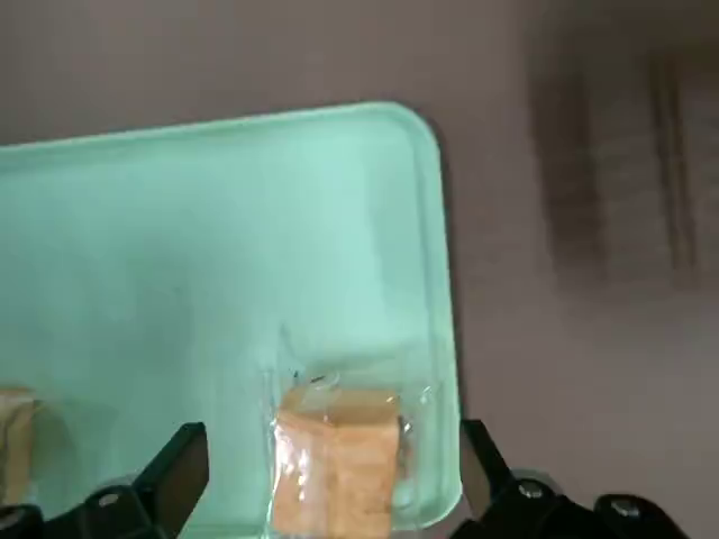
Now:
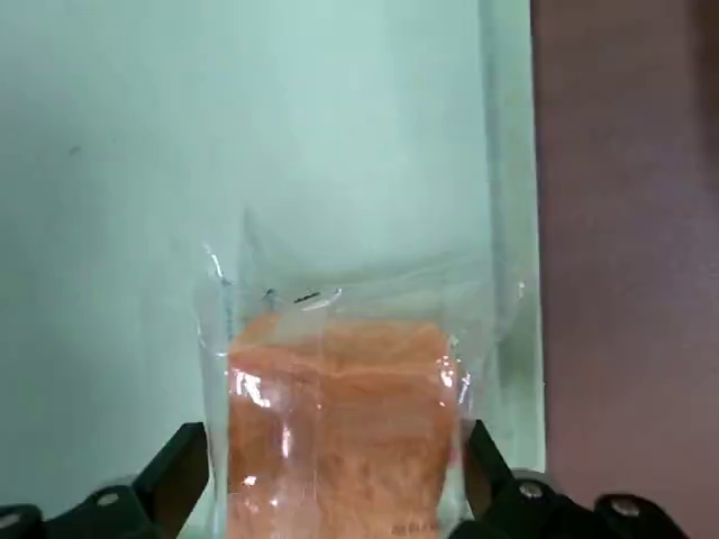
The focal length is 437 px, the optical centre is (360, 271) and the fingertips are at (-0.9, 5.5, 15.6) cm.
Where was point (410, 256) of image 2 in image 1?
[380, 350]
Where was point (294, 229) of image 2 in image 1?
[311, 336]
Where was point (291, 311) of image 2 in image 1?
[309, 389]
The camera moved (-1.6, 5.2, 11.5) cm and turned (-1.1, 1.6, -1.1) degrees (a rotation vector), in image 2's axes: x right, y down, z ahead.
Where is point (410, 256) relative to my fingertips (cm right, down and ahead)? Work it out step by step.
In image 1: (380, 350)
Lens distortion: small
Corrected for the turn = (380, 350) rotated by (1.1, -1.6, 1.1) degrees = (366, 342)
Disparity in y = 342 - 256 = 86 px
Pixels from centre = 342 - 271 = 71 px
Depth = (focal length × move down - pixels from centre × move ahead) / disparity = (437 × 5.2 - 71 × 11.5) / 86 = (2272.4 - 816.5) / 86 = 1455.9 / 86 = 16.9 cm
Right of the camera = (x - centre x) × depth / focal length = (410 - 360) × 16.9 / 437 = 1.9 cm
Down from the camera = (y - centre y) × depth / focal length = (256 - 271) × 16.9 / 437 = -0.6 cm
Offset = (right, down, depth) - fingertips = (1.9, -0.6, 16.9) - (-0.9, 5.5, 15.6) = (2.8, -6.1, 1.3) cm
Between the fingers? no
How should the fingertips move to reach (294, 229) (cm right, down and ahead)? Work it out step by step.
In image 1: (311, 336)
Lens distortion: small
Corrected for the turn = (311, 336) rotated by (1.1, -1.6, 1.1) degrees = (298, 327)
Disparity in y = 327 - 229 = 98 px
Pixels from centre = 327 - 271 = 56 px
Depth = (focal length × move down - pixels from centre × move ahead) / disparity = (437 × 5.2 - 56 × 11.5) / 98 = (2272.4 - 644) / 98 = 1628.4 / 98 = 16.6 cm
Right of the camera = (x - centre x) × depth / focal length = (294 - 360) × 16.6 / 437 = -2.5 cm
Down from the camera = (y - centre y) × depth / focal length = (229 - 271) × 16.6 / 437 = -1.6 cm
Offset = (right, down, depth) - fingertips = (-2.5, -1.6, 16.6) - (-0.9, 5.5, 15.6) = (-1.6, -7.1, 1.0) cm
Between the fingers? no
